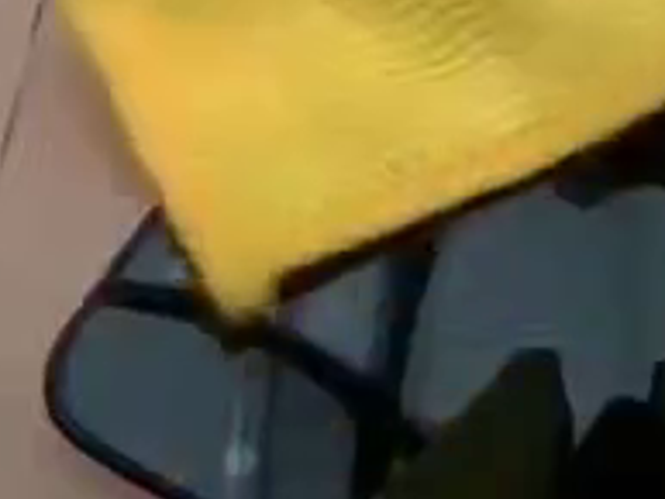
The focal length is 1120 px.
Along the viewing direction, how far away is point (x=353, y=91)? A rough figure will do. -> 11 cm
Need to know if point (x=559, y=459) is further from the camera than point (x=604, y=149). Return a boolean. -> False
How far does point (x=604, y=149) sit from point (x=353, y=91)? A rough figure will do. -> 3 cm
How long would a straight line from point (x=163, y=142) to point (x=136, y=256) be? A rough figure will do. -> 1 cm
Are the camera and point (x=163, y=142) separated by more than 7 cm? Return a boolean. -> True
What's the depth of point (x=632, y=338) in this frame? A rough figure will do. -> 11 cm
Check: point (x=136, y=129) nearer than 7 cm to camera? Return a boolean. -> False
